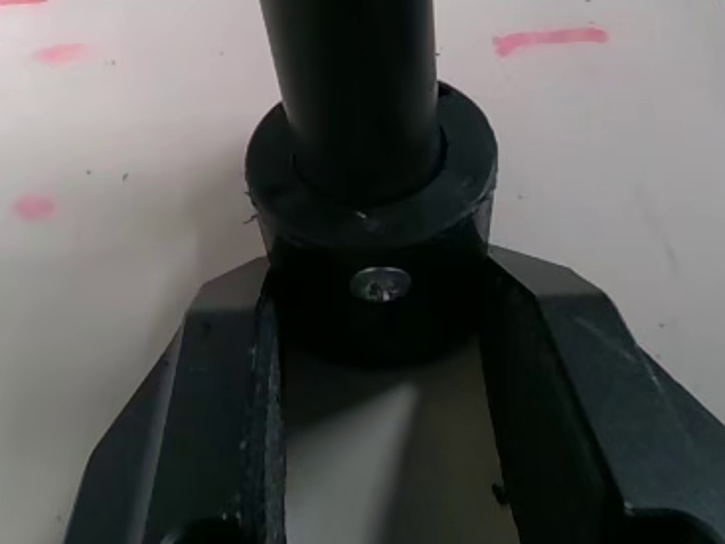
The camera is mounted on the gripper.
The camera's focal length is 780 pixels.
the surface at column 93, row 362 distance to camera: 3.8 inches
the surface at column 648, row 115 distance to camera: 5.0 inches
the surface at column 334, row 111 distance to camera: 2.9 inches
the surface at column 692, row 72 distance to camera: 5.3 inches
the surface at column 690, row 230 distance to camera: 4.5 inches
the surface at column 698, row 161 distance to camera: 4.8 inches
